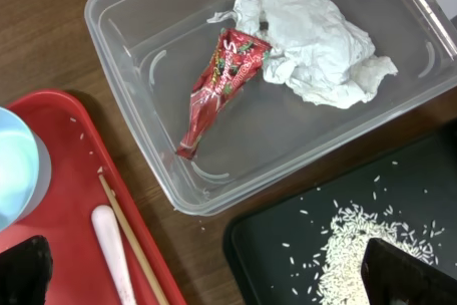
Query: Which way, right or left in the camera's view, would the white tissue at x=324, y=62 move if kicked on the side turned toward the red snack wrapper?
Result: right
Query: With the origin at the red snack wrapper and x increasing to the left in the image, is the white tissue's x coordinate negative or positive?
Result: negative
